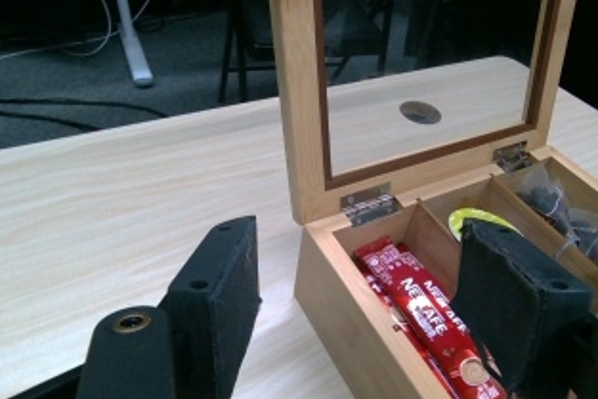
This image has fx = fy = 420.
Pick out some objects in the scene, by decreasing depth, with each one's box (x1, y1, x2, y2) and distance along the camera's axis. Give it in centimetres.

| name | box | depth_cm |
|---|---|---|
| clear plastic packet | [516, 164, 579, 256] | 29.3 |
| yellow round packet | [449, 208, 522, 242] | 26.5 |
| black chair | [218, 0, 392, 103] | 21.7 |

